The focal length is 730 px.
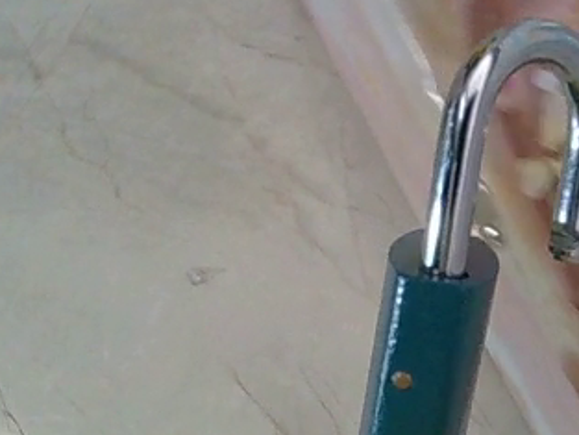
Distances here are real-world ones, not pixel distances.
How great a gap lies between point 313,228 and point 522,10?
0.10m

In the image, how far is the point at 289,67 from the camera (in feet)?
0.84

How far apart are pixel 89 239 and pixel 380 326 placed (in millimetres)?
190

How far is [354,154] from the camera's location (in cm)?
24.7

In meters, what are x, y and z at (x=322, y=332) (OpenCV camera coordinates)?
(0.011, 0.037, 0.233)

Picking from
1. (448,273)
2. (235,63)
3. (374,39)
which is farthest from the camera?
(235,63)

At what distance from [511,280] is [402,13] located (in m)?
0.07

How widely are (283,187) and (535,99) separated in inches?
4.08

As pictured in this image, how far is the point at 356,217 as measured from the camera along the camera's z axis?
0.24m

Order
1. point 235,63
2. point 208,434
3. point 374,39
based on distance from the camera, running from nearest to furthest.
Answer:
point 374,39 → point 208,434 → point 235,63

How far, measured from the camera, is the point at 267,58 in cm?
25.7

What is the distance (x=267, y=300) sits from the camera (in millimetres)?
236

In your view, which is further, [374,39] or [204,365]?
[204,365]

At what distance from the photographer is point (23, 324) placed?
23.7 centimetres

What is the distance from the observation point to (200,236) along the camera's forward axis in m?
0.24

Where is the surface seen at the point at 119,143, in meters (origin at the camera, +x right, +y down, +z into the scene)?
(-0.056, -0.025, 0.250)

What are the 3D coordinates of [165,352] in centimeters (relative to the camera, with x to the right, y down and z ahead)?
(-3.8, 4.2, 23.3)

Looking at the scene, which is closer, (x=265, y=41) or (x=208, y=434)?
(x=208, y=434)

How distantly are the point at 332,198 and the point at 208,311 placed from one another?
55mm

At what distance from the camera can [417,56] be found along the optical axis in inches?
6.46

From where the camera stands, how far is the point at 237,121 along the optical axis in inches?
9.89

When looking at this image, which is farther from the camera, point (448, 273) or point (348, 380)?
point (348, 380)
